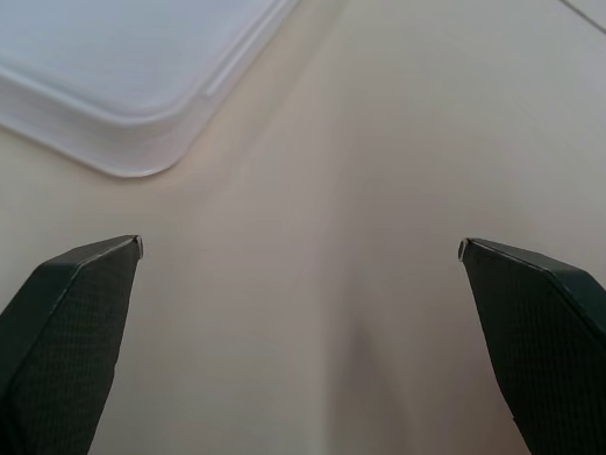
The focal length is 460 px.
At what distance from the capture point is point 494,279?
90 millimetres

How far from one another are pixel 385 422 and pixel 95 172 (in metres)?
0.113

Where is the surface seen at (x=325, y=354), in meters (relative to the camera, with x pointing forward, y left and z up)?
(0.124, -0.006, -0.034)

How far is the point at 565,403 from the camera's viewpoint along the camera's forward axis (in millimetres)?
68

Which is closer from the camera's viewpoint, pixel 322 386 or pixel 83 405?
pixel 83 405

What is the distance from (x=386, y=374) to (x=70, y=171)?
0.113 metres

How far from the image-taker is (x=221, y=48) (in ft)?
0.479

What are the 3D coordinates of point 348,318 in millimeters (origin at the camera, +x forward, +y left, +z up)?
(132, -13, -26)

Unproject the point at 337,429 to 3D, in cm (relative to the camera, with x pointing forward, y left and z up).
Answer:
(11.4, -0.9, -5.0)

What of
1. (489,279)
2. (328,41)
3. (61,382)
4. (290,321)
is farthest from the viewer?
(328,41)

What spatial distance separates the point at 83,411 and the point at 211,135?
11.2 cm

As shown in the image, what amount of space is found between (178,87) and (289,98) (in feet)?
0.204

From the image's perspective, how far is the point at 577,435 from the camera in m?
0.065

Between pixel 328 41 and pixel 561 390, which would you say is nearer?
pixel 561 390

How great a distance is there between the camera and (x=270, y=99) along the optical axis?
7.09 inches

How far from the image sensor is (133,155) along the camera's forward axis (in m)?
0.134

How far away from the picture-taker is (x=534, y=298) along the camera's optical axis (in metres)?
0.076

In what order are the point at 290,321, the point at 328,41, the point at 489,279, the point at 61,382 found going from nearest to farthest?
the point at 61,382
the point at 489,279
the point at 290,321
the point at 328,41

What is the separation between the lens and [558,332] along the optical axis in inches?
2.73

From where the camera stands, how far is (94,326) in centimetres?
7.4

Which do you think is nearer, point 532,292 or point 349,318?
point 532,292

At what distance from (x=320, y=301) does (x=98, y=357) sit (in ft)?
0.229

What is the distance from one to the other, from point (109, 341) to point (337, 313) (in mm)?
68
